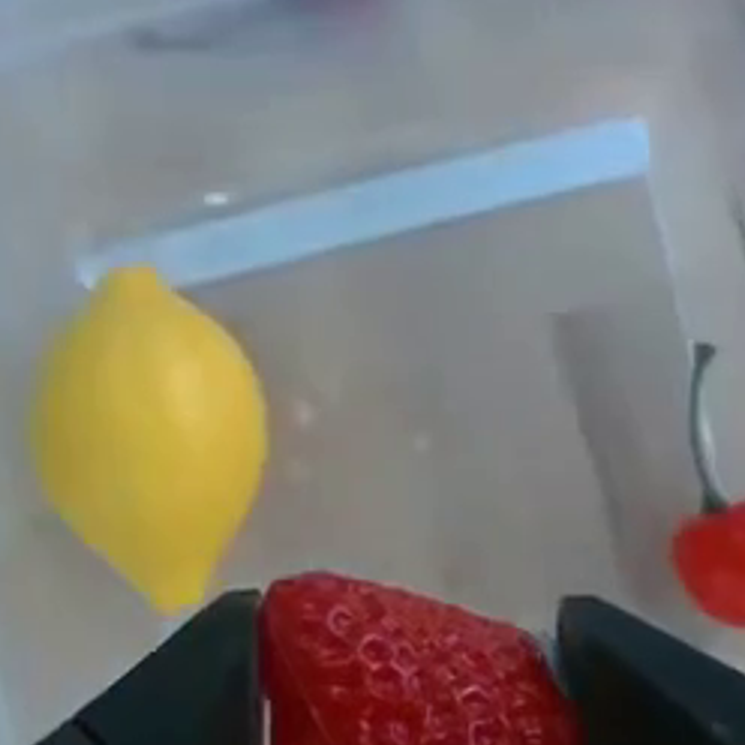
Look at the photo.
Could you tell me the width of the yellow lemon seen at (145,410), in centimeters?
4.7 cm.
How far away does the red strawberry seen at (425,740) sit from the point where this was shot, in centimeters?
8.9 cm.
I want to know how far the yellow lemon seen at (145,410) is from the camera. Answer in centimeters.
16.6 cm.
